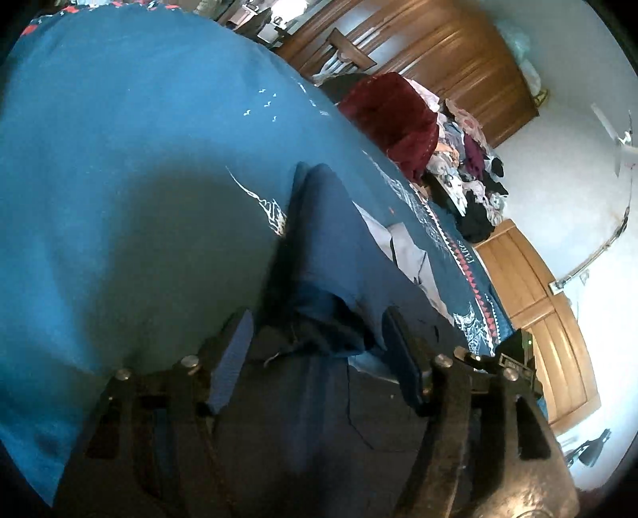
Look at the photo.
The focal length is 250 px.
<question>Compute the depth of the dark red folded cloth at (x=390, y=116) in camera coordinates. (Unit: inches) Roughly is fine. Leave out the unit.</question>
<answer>48</answer>
